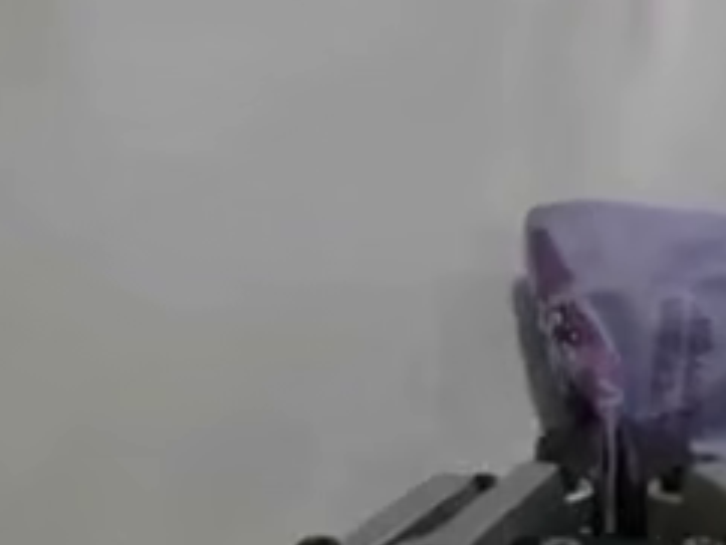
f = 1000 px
distance from the surface at column 55, row 55 to the surface at column 140, row 73? Use centimetres. 3.2
Can you estimate how far the surface at column 299, row 248 is from the surface at column 173, row 477? Use centimetres. 7.5
Judging by depth only, is the surface at column 465, row 100 nearer to the viewer than the surface at column 173, row 477? nope
